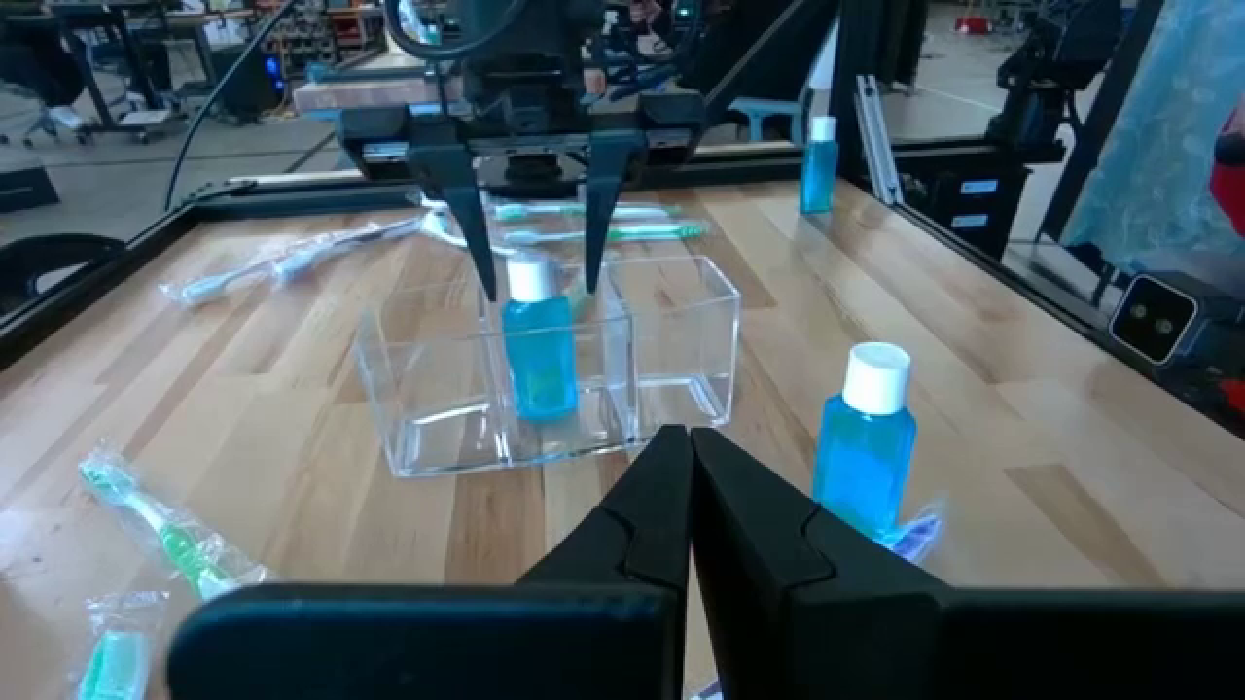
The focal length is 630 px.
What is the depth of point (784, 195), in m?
0.816
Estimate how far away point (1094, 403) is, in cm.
40.9
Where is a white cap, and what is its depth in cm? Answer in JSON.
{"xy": [880, 362], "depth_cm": 24.6}
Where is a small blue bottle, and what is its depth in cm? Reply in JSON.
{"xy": [819, 174], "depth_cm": 71.7}
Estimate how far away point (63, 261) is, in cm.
57.6
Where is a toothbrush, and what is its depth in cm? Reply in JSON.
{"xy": [113, 487], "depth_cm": 34.4}
